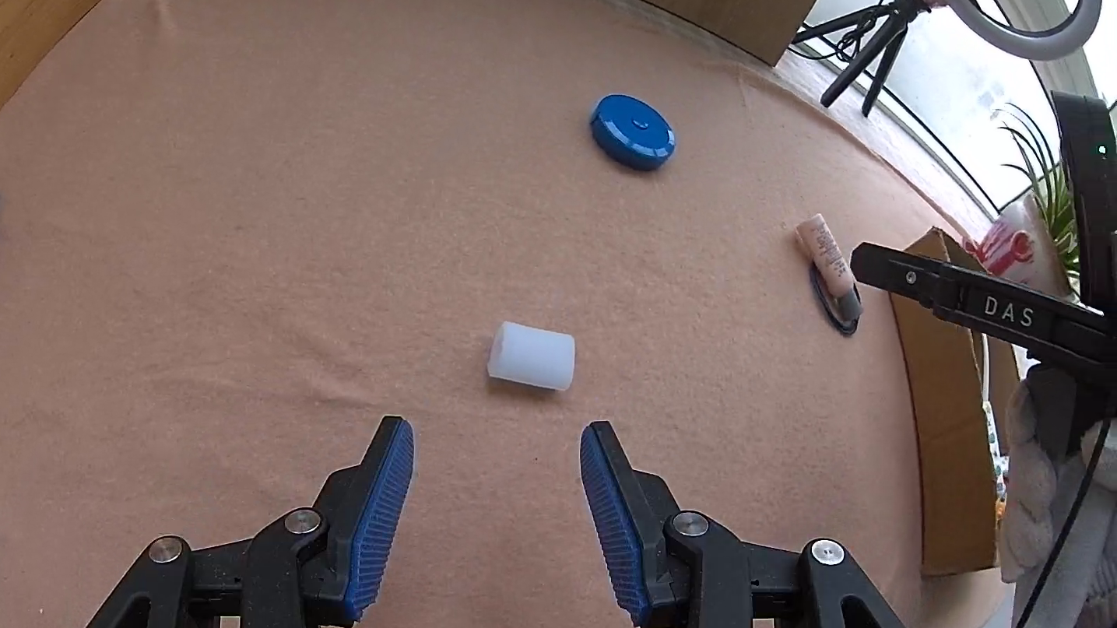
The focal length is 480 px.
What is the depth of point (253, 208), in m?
0.173
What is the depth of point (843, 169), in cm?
34.4
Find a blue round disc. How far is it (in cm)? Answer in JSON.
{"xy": [626, 125], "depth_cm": 24.0}
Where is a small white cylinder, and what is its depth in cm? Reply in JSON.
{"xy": [535, 357], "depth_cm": 16.8}
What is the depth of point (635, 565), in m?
0.066
